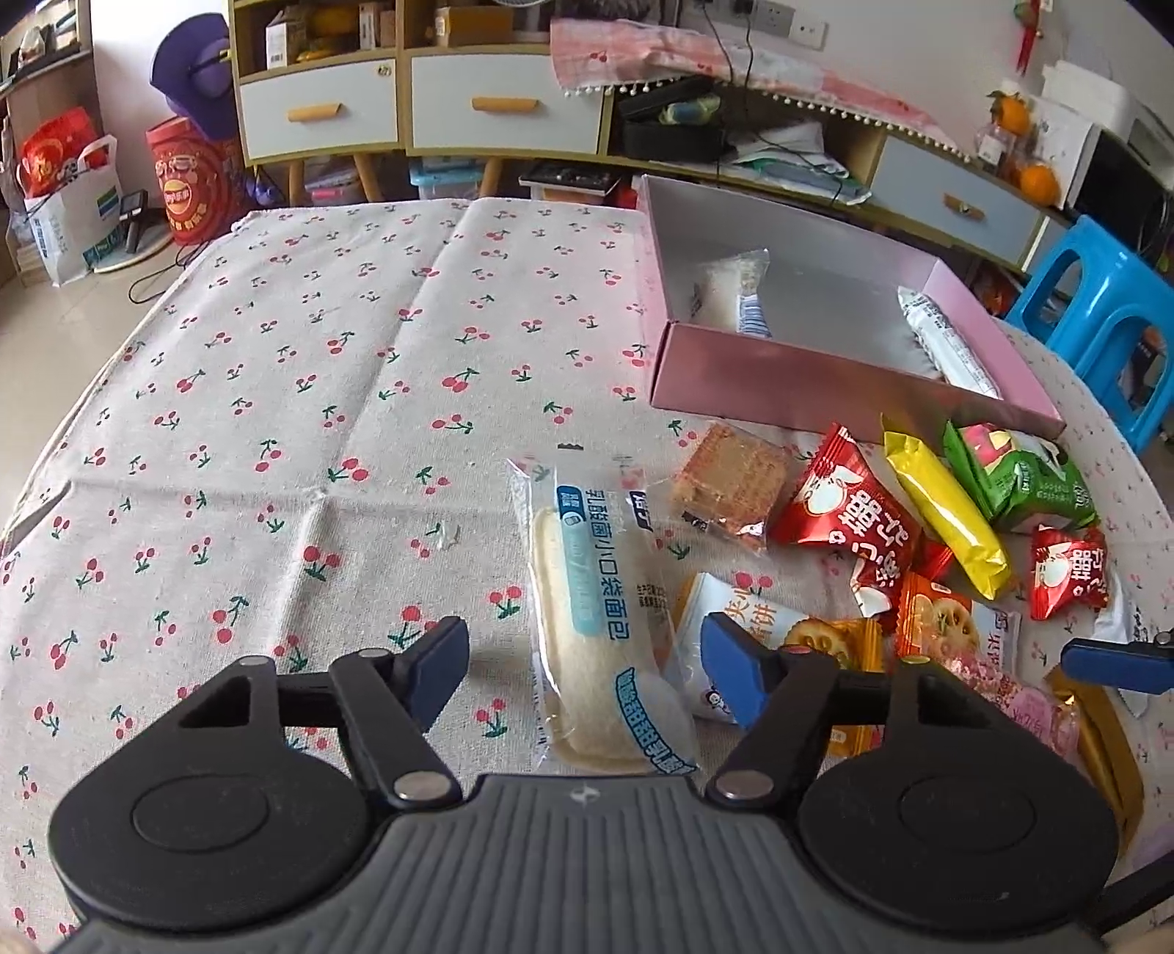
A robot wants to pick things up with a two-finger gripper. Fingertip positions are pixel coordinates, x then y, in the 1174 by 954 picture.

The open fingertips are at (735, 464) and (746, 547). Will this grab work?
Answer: No

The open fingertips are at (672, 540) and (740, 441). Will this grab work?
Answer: Yes

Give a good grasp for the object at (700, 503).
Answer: [[665, 458], [784, 539]]

